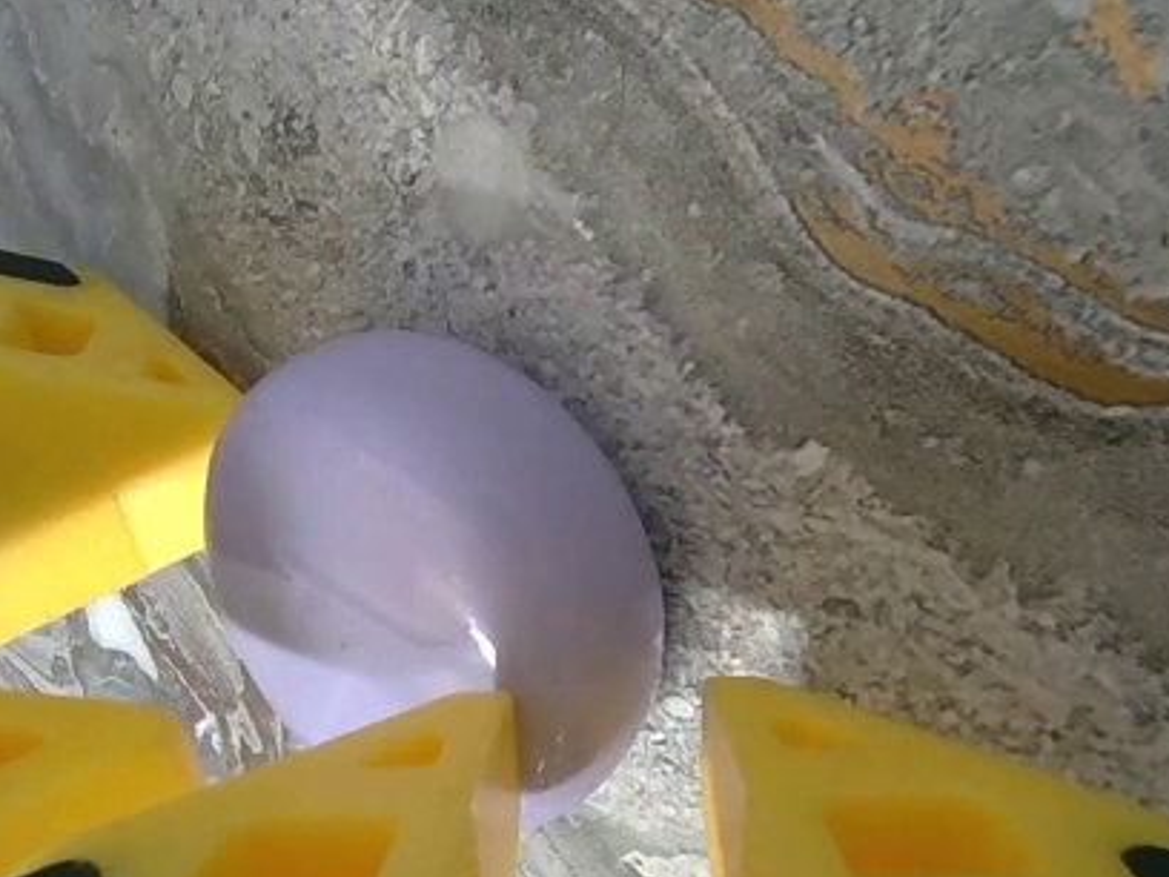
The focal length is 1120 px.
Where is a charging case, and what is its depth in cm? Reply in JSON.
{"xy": [428, 551], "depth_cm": 9.1}
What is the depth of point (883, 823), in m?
0.07
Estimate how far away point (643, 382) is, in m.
0.10
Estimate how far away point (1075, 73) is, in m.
0.07
